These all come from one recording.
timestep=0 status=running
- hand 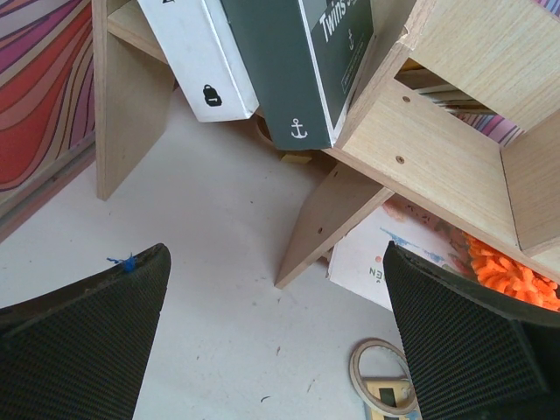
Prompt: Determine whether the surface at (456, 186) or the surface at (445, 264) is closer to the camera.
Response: The surface at (456, 186).

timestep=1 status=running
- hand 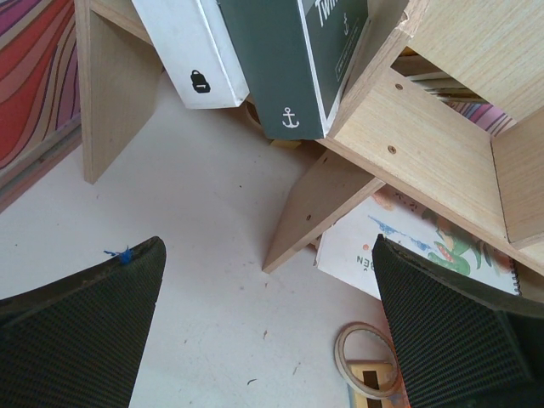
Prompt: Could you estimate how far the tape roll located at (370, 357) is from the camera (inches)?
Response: Roughly 17.8 inches.

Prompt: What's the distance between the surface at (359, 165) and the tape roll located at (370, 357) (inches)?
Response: Roughly 12.2 inches.

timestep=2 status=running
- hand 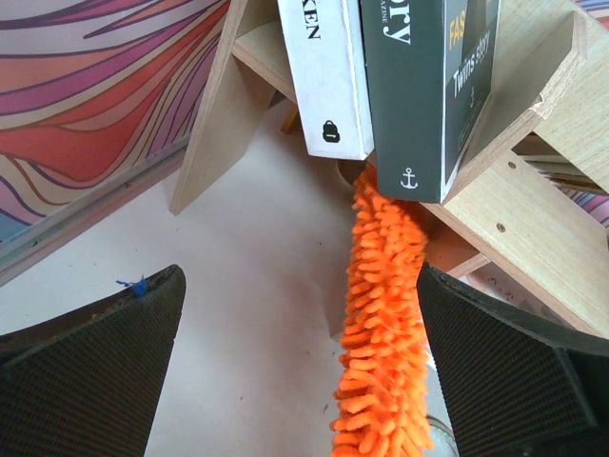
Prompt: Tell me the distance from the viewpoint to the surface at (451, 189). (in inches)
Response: Roughly 10.1 inches.

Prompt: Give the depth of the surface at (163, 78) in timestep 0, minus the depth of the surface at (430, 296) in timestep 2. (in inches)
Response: 10.3 inches.

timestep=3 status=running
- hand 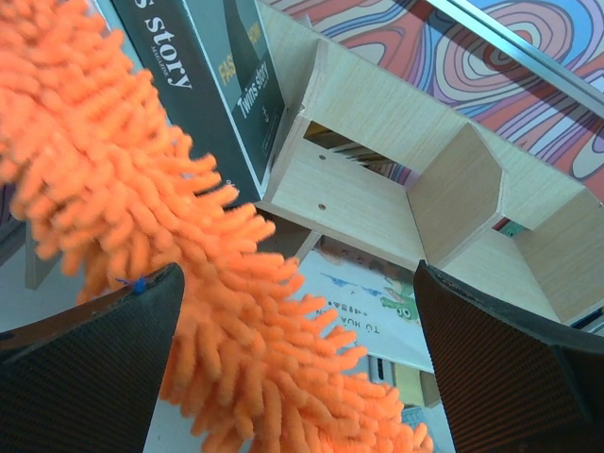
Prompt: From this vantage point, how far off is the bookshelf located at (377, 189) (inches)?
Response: Roughly 17.6 inches.

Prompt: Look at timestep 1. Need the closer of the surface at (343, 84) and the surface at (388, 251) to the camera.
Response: The surface at (388, 251).

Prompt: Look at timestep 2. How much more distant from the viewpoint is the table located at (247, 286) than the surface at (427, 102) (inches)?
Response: Roughly 10.1 inches.

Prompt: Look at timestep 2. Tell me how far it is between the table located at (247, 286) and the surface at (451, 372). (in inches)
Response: Roughly 13.9 inches.

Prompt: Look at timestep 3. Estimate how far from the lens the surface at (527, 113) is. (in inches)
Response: Roughly 28.2 inches.

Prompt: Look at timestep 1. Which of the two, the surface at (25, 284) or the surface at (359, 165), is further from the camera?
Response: The surface at (25, 284).

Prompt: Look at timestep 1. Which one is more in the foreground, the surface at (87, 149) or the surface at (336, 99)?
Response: The surface at (336, 99).

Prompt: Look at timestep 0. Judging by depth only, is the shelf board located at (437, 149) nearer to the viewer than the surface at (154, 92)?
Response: Yes.

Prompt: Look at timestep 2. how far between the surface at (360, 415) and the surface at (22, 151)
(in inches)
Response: Roughly 14.3 inches.

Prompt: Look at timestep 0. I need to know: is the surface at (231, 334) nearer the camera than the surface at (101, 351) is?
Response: No.

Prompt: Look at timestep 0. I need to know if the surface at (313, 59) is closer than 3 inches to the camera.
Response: No.

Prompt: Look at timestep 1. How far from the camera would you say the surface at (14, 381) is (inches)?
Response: Roughly 2.6 inches.

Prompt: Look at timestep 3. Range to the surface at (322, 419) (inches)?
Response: Roughly 6.3 inches.

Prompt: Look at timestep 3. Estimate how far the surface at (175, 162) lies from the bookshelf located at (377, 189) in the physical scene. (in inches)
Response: Roughly 12.4 inches.

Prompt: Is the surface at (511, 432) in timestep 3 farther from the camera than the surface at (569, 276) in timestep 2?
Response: No.

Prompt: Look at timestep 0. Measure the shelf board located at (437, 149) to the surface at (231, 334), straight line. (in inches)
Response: Roughly 11.8 inches.

